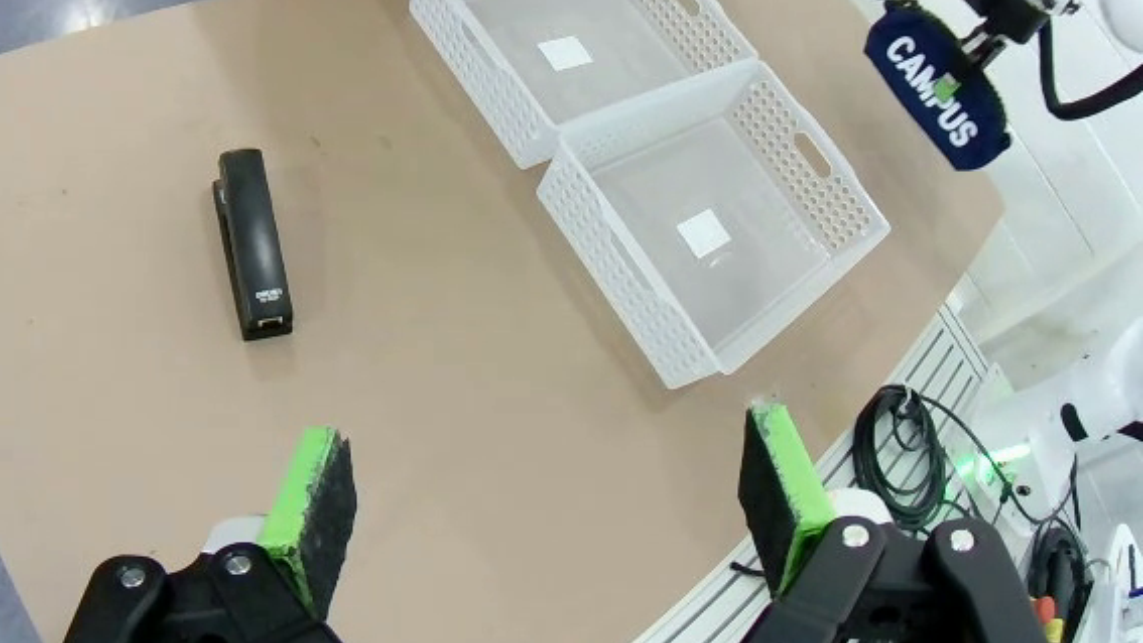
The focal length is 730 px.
Report the longest visible dimension of the small black stapler at (244,208). I need it in mm.
Answer: 117
I'd like the distance from the camera to the small black stapler at (244,208). I need it in mm.
Answer: 426
